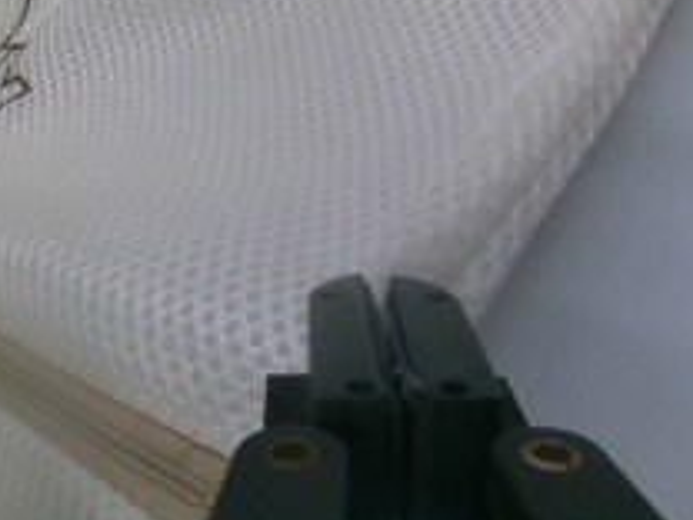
please estimate depth for the spot at 454,405
A rough figure will do. Say it as you would aloud. Eight centimetres.
Work out how far the spot at 124,31 is from the camera's viewpoint. A rough figure will do. Say it as you would aloud. Twenty-two centimetres.
Which lies at the greater depth: the spot at 288,248 or the spot at 124,128? The spot at 124,128.
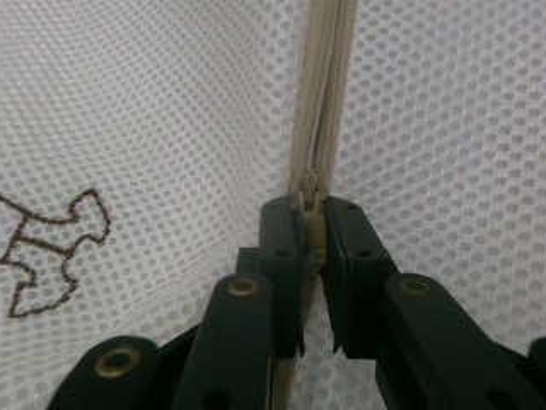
please estimate depth for the spot at 476,62
A rough figure will do. Say it as you would aloud. Twelve centimetres.
Work out how far the spot at 156,43 is from the camera's viewpoint. A rough figure will do. Say it as you would aloud. Sixteen centimetres.
Which lies at the greater depth: the spot at 173,316 or the spot at 104,19? The spot at 104,19.
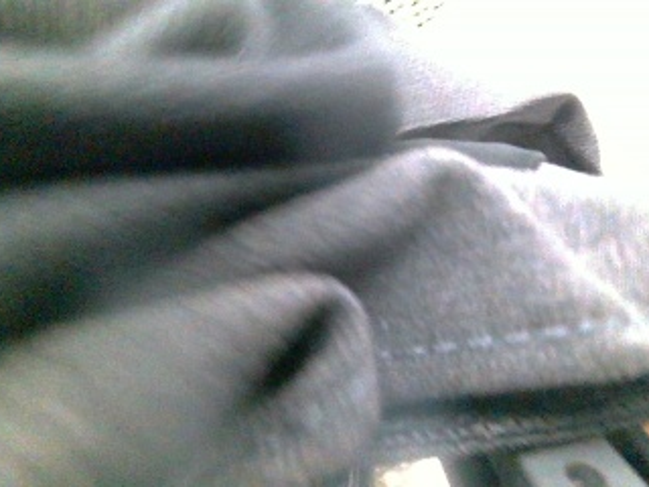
please estimate depth for the spot at 583,33
A rough figure will do. Say it as you would aloud. Thirty centimetres.
Work out how far the spot at 499,45 is from the camera's viewpoint. A rough figure will do. Say it as you would aloud. Thirty-three centimetres.
Which lies at the greater depth: the spot at 641,169 or the spot at 607,51? The spot at 607,51.
